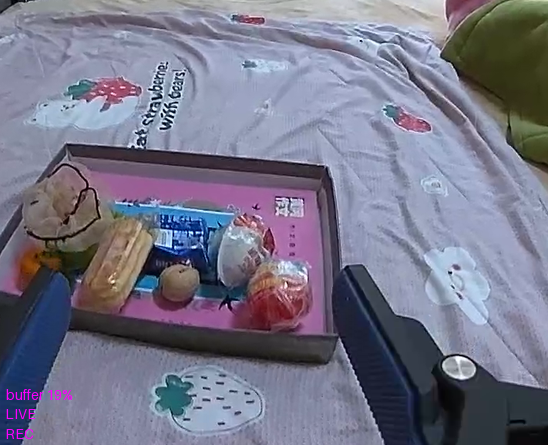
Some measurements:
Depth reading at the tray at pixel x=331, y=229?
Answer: approximately 45.1 cm
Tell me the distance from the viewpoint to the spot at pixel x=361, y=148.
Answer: approximately 59.5 cm
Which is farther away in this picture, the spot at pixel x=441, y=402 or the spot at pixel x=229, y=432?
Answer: the spot at pixel x=229, y=432
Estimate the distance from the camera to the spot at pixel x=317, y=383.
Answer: approximately 34.4 cm
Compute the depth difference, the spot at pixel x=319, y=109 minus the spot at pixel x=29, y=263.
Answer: approximately 29.0 cm
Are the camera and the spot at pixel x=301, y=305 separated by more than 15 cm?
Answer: yep
